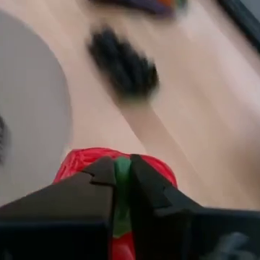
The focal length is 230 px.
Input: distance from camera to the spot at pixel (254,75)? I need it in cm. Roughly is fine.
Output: 43
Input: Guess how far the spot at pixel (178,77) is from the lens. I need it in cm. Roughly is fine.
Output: 39
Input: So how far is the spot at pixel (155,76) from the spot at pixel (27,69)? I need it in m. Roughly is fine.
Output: 0.19
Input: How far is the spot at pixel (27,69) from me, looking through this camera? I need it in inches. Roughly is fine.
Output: 13
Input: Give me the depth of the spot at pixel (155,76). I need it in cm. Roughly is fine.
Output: 35
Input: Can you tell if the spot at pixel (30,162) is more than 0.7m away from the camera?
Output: no
